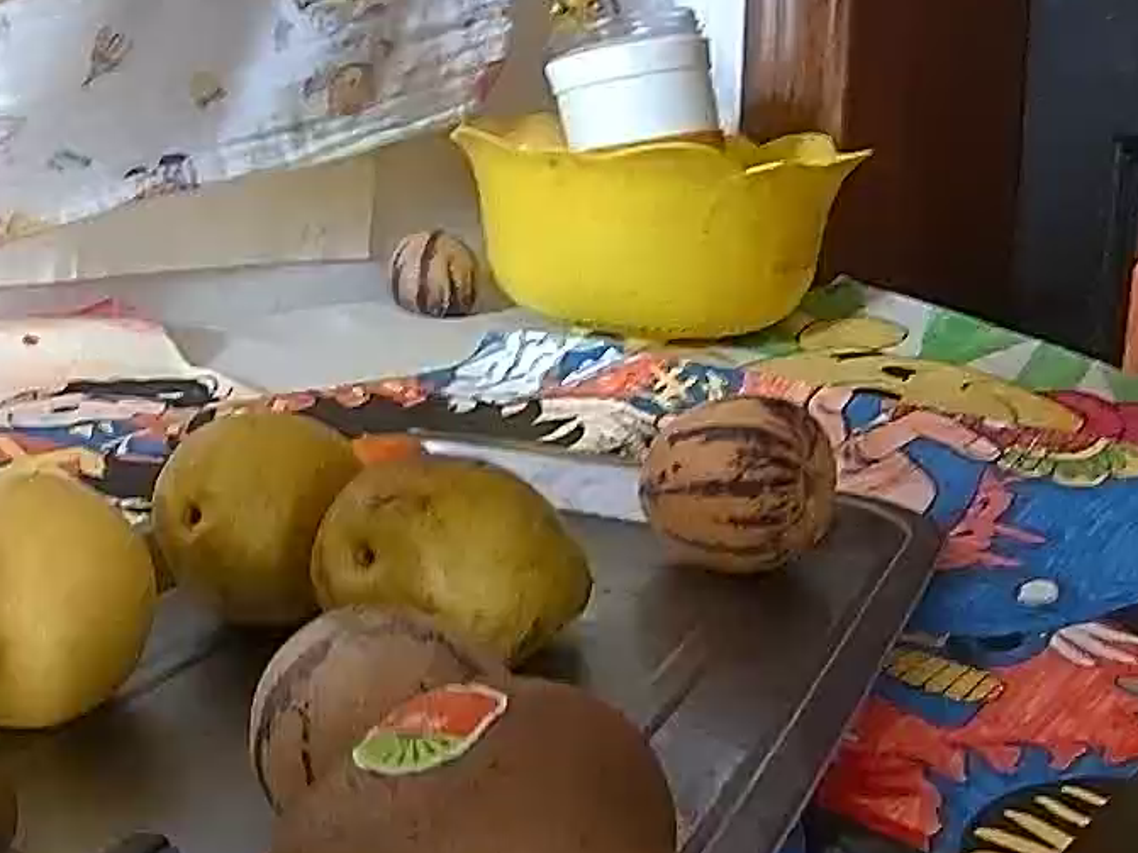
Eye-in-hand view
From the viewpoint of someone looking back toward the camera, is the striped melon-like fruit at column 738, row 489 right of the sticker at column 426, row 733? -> No.
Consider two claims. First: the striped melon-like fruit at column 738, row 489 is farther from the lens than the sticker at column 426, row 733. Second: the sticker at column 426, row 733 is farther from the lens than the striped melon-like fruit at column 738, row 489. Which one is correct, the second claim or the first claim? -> The first claim.
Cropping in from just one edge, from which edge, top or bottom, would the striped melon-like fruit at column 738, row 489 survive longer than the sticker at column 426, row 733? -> Bottom.
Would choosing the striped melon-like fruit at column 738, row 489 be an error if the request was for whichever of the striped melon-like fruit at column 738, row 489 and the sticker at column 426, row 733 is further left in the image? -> Yes.
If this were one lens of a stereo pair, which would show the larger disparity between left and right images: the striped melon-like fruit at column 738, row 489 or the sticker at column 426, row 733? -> The sticker.
